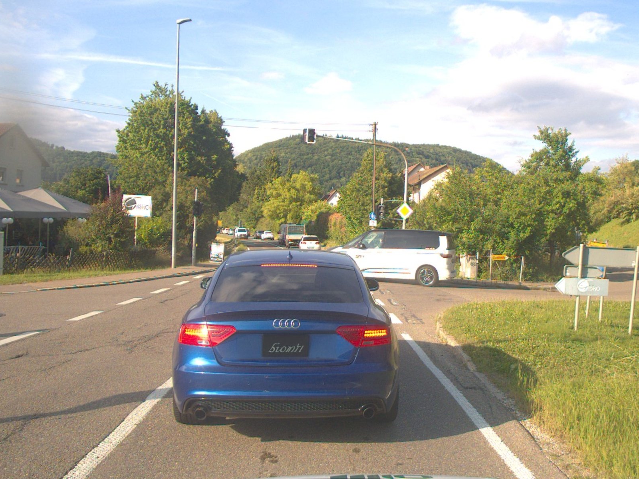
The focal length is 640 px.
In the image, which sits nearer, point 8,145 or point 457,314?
point 457,314

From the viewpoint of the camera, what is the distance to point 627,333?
11.4 meters

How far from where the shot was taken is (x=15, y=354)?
29.1ft

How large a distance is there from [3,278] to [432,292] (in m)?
13.9

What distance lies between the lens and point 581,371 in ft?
23.6

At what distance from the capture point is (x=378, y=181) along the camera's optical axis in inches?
2066

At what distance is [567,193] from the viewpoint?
87.7 feet

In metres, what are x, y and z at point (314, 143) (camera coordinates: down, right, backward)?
(-4.38, -0.24, -30.79)

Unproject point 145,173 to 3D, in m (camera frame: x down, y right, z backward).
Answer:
(-5.29, -14.48, -54.54)

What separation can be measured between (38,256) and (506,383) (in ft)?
80.6

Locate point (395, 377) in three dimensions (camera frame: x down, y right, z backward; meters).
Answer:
(0.94, 0.54, -4.59)

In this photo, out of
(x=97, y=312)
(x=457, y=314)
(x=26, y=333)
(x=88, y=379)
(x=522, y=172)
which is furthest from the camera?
(x=522, y=172)

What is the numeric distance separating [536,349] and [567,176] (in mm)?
21501

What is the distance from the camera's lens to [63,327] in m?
11.7

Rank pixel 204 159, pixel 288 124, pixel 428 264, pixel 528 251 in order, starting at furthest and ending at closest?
pixel 204 159 → pixel 288 124 → pixel 528 251 → pixel 428 264

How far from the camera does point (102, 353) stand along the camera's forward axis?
8.81 metres

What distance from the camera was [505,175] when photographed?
28350 mm

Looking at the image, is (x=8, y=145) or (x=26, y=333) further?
(x=8, y=145)

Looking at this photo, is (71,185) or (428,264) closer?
(428,264)

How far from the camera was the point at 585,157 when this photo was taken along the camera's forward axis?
93.0 feet

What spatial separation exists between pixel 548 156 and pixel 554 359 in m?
22.3

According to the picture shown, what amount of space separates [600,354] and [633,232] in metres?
57.1

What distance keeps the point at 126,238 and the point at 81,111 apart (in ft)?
60.9
